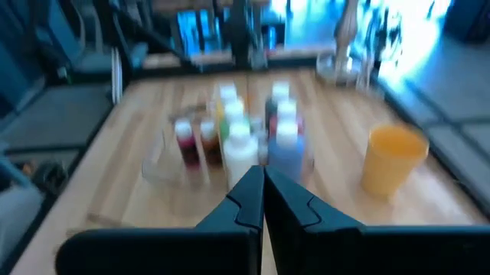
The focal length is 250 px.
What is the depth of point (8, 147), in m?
1.868
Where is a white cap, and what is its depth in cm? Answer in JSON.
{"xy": [182, 128], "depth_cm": 43.5}
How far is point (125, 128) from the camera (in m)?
0.614
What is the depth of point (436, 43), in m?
2.931
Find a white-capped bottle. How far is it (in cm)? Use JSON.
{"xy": [240, 148], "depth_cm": 32.7}
